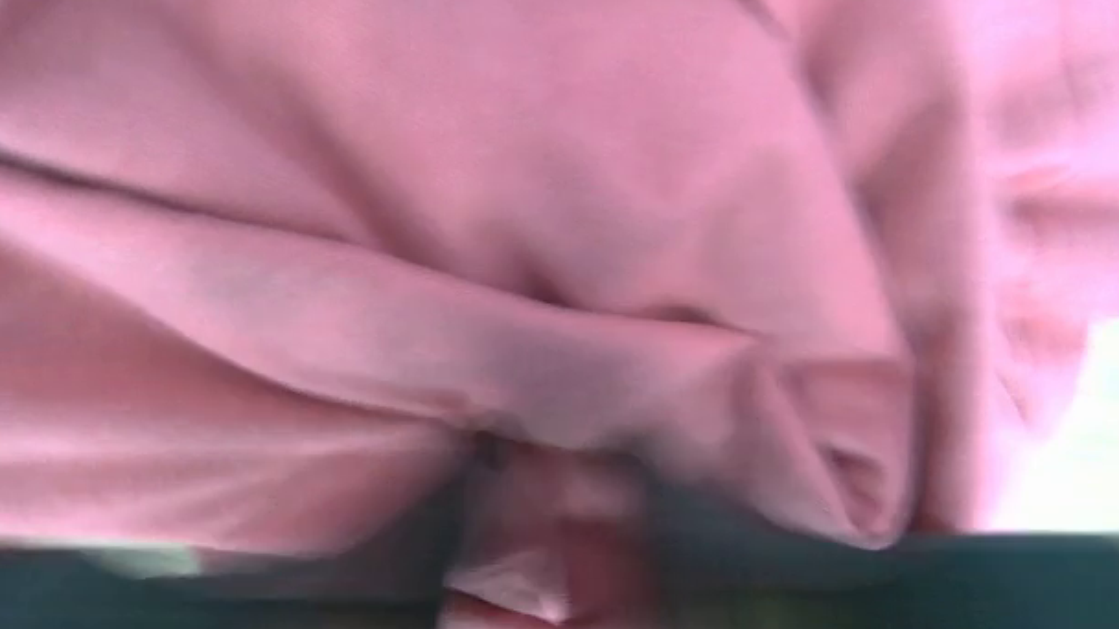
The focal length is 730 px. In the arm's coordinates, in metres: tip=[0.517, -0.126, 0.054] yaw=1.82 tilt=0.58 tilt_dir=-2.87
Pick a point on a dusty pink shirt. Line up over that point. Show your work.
Dusty pink shirt: pixel (738, 184)
Going straight down, the gripper lands at: (557, 428)
Error right in the image: about 0.032 m
Error up in the image: about 0.050 m
Image right, in the arm's axes = (cos(yaw), sin(yaw)) = (cos(1.82), sin(1.82)) = (-0.247, 0.969)
Image up, in the arm's axes = (-sin(yaw), cos(yaw)) = (-0.969, -0.247)
Move = error right * image right + error up * image up = 0.032 * (-0.247, 0.969) + 0.050 * (-0.969, -0.247) = (-0.056, 0.019) m
New position = tip + move = (0.517, -0.126) + (-0.056, 0.019) = (0.461, -0.107) m
Length of the move = sqrt((-0.056)^2 + 0.019^2) = 0.059 m
Lined up before the move (within 0.02 m)? 0.059 >= 0.02, so no
